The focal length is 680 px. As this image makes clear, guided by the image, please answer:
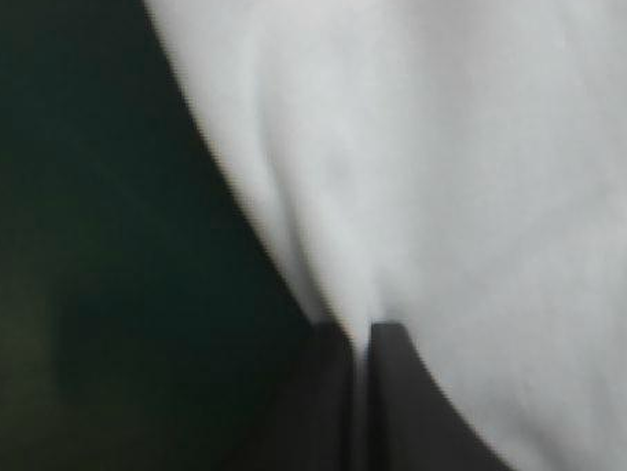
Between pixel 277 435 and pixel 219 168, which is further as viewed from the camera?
pixel 219 168

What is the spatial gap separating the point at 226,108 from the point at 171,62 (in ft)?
0.038

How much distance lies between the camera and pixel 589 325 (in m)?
0.126

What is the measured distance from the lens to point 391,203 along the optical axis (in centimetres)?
12.5

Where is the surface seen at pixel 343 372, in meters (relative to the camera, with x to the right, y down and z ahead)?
(0.004, 0.020, 0.099)

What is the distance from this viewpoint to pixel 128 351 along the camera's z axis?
0.123 metres

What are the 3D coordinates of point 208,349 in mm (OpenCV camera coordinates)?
(-18, 20, 123)

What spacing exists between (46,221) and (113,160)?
0.050 feet

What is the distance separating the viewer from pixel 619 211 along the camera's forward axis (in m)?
0.127

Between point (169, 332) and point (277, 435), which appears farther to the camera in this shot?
point (169, 332)

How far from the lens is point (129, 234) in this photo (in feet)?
0.391

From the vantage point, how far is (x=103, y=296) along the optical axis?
121 mm

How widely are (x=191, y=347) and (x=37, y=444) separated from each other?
0.031m

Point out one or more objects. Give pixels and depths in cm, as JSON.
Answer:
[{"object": "T-shirt", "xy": [502, 145], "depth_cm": 12.5}]

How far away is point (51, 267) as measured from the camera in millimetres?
120

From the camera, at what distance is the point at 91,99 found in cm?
11.5

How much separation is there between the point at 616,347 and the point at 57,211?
103 millimetres
